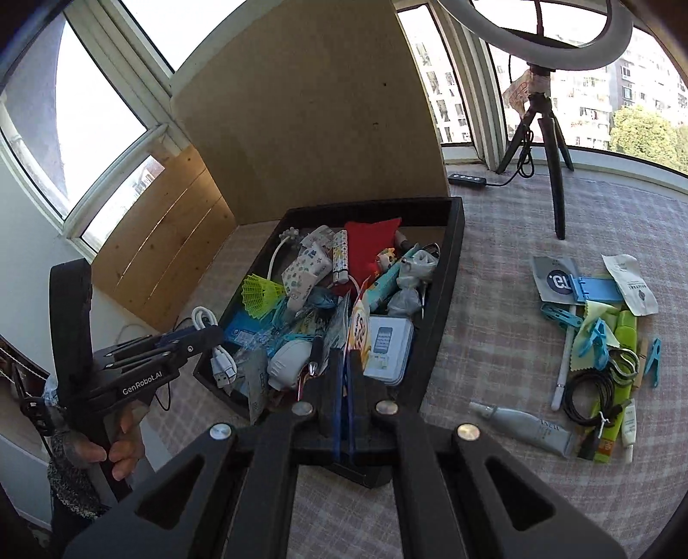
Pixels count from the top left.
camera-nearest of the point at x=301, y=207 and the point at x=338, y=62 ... The point at x=338, y=62
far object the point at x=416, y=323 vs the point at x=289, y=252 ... The point at x=289, y=252
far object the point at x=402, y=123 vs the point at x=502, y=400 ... The point at x=402, y=123
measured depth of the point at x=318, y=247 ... 14.3 in
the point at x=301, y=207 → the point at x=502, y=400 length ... 17.2 in
